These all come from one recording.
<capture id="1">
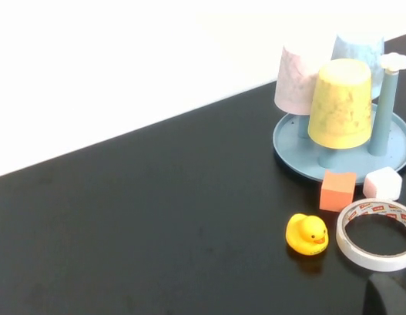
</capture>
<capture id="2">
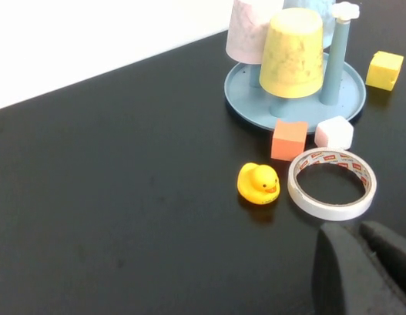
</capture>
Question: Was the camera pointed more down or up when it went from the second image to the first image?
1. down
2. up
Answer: 2.

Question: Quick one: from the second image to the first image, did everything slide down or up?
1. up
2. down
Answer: 2.

